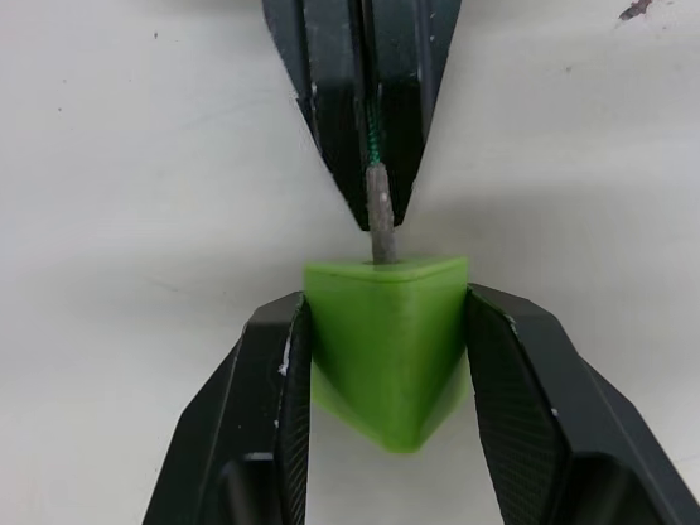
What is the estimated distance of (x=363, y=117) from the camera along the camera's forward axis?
0.085 metres

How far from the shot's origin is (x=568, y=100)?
3.98 inches

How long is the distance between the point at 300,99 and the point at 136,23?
47mm

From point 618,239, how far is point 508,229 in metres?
0.023

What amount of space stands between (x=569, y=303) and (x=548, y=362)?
1.59 inches

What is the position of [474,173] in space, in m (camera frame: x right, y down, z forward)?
(0.025, -0.018, 0.100)

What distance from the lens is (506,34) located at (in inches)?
3.89

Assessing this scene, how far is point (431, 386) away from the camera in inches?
3.36

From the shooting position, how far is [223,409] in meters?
0.064

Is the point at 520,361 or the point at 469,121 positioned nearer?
the point at 520,361

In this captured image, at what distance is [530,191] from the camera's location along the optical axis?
0.100 m

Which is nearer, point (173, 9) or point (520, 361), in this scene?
point (520, 361)

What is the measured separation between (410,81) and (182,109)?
0.167 feet

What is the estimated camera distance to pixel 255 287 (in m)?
0.104

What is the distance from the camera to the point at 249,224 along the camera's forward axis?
0.104 metres

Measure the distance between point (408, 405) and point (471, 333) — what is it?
0.018 m

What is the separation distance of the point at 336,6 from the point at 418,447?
73 millimetres

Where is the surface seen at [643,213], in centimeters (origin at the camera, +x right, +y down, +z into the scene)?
(6.0, -1.0, 10.1)

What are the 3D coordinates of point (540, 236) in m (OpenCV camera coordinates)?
(0.039, -0.005, 0.101)

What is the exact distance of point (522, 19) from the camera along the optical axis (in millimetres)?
100
